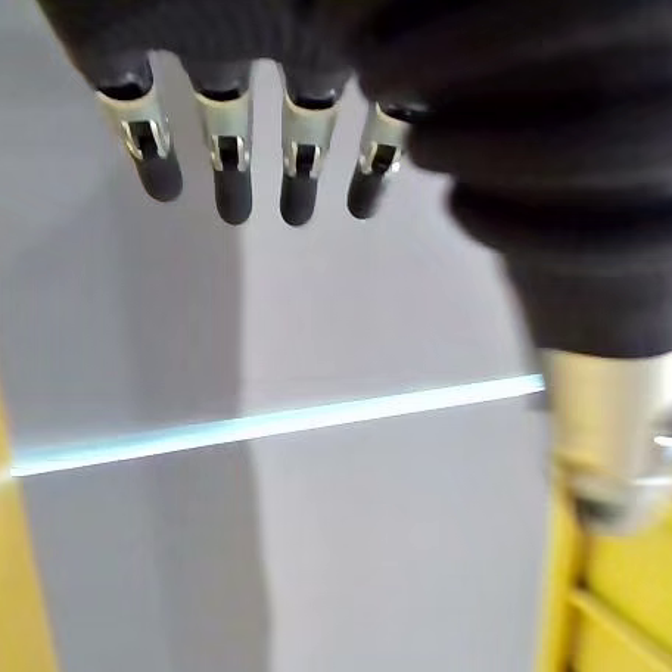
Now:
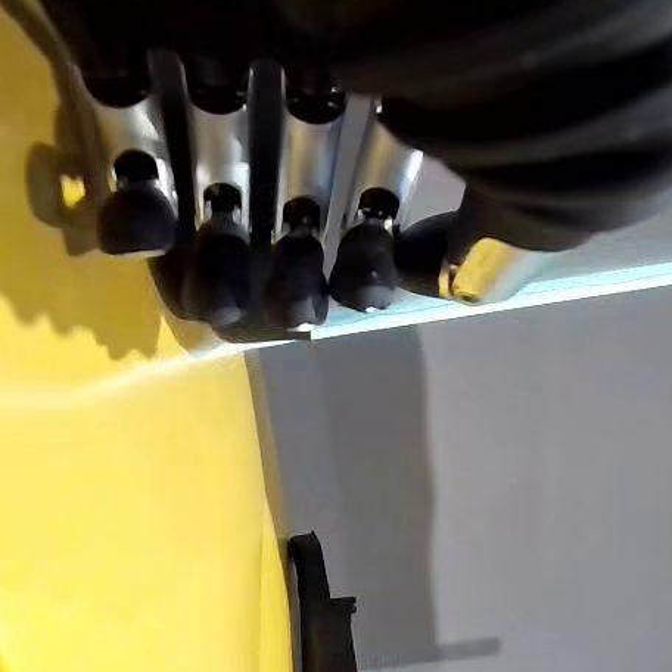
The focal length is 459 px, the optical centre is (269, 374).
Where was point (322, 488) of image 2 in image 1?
[151, 627]
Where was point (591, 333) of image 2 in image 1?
[413, 454]
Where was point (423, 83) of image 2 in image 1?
on the gripper
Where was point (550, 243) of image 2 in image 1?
on the gripper
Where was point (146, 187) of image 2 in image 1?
moved
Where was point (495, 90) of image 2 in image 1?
on the gripper
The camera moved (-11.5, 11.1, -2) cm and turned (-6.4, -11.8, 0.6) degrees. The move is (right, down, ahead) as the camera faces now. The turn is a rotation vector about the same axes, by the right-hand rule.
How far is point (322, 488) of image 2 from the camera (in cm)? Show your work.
Match in image 1: (151, 627)
Lens distortion: small
Corrected for the turn = (151, 627) rotated by (6.4, 11.8, -0.6) degrees = (254, 558)
Shift in y = 558 − 488 = 70 px
Pixels from centre = 558 − 374 = 184 px
Depth = (focal length × move down − pixels from centre × move ahead) ÷ shift = (459 × 11.1 − 184 × (-2)) ÷ 70 = (5094.9 − (-368)) ÷ 70 = 5462.9 ÷ 70 = 78.0 cm
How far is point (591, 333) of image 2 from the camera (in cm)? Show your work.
Match in image 1: (413, 454)
Lens distortion: small
Corrected for the turn = (413, 454) rotated by (6.4, 11.8, -0.6) degrees = (524, 405)
Shift in y = 405 − 333 = 72 px
Pixels from centre = 405 − 374 = 31 px
Depth = (focal length × move down − pixels from centre × move ahead) ÷ shift = (459 × 11.1 − 31 × (-2)) ÷ 72 = (5094.9 − (-62)) ÷ 72 = 5156.9 ÷ 72 = 71.6 cm
